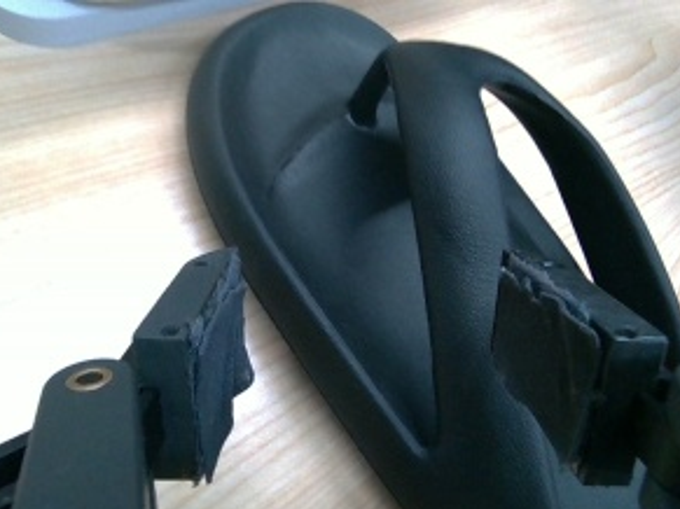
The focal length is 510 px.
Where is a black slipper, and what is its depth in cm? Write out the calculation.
Location: (370, 204)
Opposite edges: (311, 376), (615, 174)
Size in pixels = √((615 − 311)² + (376 − 174)²) = 365 px
True size ≈ 11.6 cm
Depth = focal length × true size / size in pixels = 510 × 11.6 / 365 = 16.2 cm
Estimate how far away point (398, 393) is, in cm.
13.8
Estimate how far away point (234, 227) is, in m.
0.155
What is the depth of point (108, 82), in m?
0.180
